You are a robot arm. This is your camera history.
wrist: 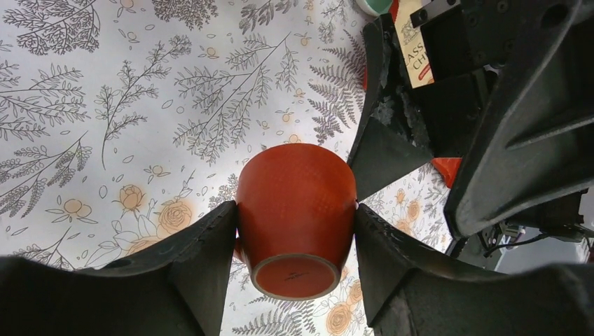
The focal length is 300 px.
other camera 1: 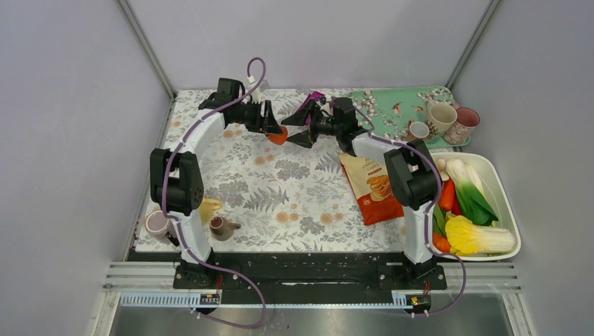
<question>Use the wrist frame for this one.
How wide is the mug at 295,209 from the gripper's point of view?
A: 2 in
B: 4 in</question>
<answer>A</answer>
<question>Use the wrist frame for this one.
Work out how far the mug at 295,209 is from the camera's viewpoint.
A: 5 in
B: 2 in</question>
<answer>A</answer>
